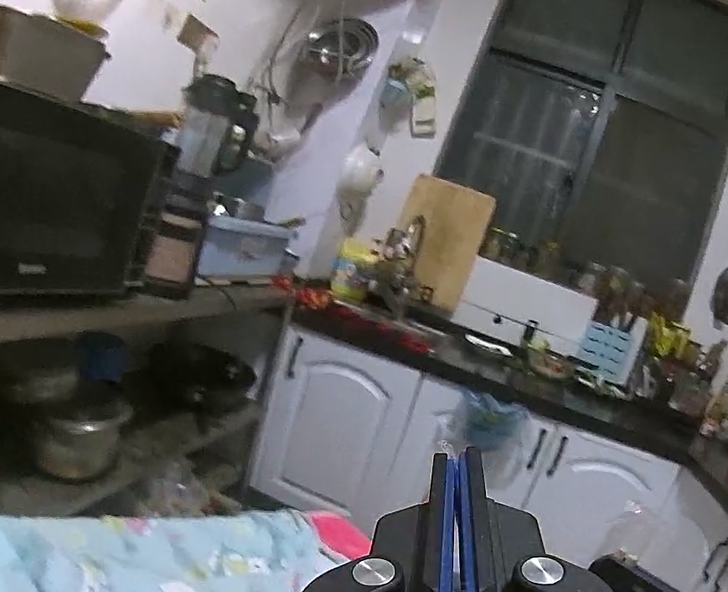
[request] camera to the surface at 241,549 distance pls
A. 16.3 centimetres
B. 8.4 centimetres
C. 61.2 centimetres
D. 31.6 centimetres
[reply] C.
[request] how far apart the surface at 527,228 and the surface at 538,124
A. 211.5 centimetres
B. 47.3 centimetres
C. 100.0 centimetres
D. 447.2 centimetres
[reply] B.
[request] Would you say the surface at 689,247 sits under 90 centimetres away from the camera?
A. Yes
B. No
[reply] B.
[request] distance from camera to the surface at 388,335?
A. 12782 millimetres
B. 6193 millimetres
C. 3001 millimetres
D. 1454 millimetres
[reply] D.
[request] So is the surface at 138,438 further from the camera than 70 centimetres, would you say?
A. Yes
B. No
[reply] A.
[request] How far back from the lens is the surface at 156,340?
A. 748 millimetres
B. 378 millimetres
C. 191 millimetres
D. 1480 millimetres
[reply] D.
